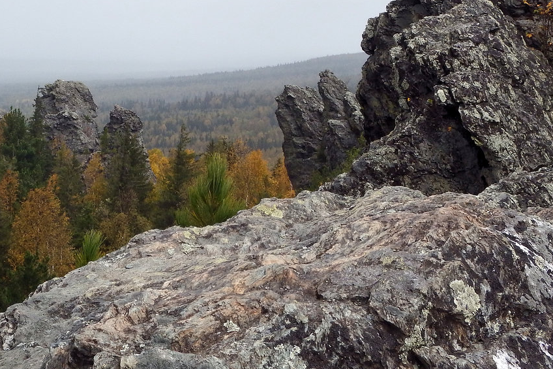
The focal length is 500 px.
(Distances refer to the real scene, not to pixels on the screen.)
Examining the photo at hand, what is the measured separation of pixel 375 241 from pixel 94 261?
3810 mm

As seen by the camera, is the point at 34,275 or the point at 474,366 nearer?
the point at 474,366

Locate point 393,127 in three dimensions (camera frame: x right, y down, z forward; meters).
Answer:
(3.27, -1.59, 14.15)

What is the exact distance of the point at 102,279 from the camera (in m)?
6.09

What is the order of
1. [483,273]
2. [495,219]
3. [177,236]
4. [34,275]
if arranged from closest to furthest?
1. [483,273]
2. [495,219]
3. [177,236]
4. [34,275]

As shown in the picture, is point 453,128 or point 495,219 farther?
point 453,128

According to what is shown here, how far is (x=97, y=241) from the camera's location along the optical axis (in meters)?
8.48

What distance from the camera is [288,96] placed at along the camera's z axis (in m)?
51.7

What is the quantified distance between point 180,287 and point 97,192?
50.1 metres

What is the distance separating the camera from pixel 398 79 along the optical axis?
12086 mm

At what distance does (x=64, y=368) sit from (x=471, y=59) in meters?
10.1

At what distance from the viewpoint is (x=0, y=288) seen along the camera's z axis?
95.4 feet

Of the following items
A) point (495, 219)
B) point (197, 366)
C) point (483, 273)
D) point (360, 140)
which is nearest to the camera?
point (197, 366)

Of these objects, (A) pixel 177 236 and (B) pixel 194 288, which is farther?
(A) pixel 177 236

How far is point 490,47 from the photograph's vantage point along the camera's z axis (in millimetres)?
11331

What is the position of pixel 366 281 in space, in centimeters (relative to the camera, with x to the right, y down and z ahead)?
(75, 81, 425)

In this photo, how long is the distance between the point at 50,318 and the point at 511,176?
264 inches

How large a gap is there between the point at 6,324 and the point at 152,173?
5615cm

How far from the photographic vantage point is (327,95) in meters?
51.1

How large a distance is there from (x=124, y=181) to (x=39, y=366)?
1664 inches

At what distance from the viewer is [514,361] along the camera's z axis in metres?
3.74

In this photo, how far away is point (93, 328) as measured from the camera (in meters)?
4.02

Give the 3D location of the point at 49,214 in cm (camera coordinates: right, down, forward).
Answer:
(-1660, 220, 3607)
